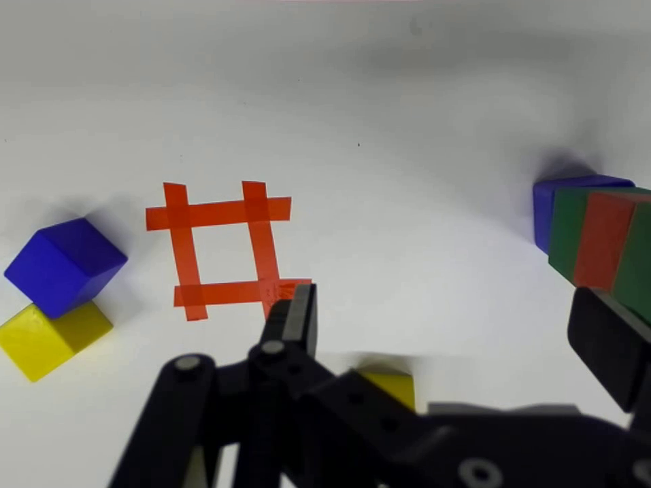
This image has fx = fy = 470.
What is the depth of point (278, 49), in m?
0.332
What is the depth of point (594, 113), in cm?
32.2
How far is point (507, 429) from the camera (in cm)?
8.4
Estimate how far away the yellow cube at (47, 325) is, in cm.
34.7
